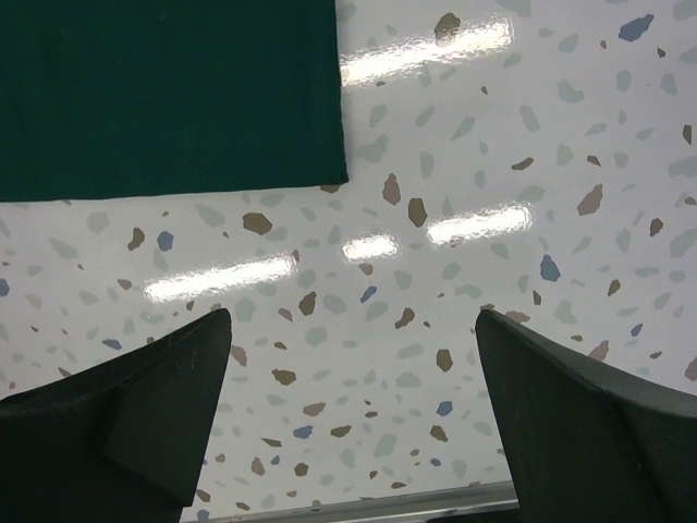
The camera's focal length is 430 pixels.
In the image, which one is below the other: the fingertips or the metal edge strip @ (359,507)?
The metal edge strip @ (359,507)
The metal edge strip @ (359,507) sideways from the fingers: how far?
0.4 cm right
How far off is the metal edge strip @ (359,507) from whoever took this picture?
Around 39.1 cm
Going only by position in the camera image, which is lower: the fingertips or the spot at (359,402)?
The spot at (359,402)
